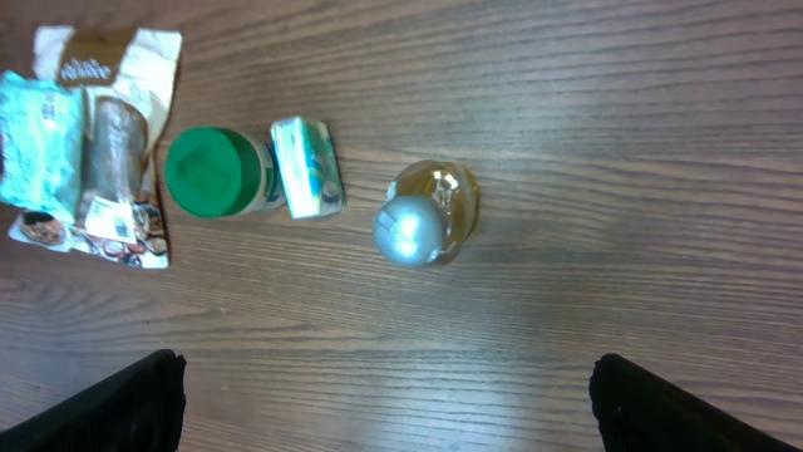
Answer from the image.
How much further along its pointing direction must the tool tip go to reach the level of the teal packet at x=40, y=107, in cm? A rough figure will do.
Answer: 30 centimetres.
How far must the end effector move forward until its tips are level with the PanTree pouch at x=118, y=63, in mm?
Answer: 317 millimetres.
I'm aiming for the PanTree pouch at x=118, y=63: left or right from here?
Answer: Left.
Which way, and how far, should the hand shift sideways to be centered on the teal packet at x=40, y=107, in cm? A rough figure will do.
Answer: 32 centimetres left.
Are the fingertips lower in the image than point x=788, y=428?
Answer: No.
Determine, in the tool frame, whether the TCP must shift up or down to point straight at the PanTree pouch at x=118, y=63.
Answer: Up.
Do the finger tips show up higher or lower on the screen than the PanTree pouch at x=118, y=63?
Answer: Lower.
